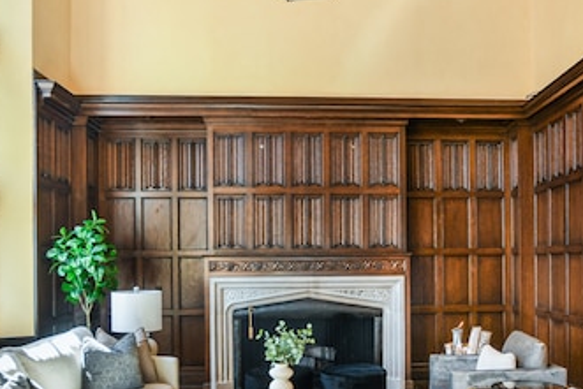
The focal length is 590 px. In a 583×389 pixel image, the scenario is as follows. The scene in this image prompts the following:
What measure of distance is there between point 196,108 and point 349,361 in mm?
3233

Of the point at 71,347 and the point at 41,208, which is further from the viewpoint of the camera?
the point at 41,208

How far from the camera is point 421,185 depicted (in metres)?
6.79

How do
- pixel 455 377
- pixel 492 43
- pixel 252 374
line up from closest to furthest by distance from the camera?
pixel 455 377
pixel 252 374
pixel 492 43

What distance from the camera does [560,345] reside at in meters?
5.51

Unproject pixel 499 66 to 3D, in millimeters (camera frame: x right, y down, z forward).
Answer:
(2425, -1490, 6780)

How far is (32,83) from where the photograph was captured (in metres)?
5.79

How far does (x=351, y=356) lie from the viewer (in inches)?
255

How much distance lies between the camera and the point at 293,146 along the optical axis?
21.8 ft

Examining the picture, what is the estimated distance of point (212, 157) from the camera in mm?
6659

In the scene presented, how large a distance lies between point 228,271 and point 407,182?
2272 mm

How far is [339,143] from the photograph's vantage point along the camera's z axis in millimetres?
6640

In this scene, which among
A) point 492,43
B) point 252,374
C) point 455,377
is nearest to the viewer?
point 455,377

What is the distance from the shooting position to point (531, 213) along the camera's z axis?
21.0 ft

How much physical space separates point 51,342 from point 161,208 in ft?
8.97

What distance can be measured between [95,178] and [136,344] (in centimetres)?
281

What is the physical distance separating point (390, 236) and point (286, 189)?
1262 mm

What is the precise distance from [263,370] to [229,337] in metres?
0.77

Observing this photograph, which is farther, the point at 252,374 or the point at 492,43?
the point at 492,43

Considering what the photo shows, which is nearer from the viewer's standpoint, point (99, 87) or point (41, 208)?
point (41, 208)

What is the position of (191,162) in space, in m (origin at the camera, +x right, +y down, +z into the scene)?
(-1.13, -0.34, 7.10)

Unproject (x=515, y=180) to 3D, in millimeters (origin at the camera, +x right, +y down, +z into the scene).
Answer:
(2597, -168, 6616)

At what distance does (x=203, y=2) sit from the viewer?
701 centimetres
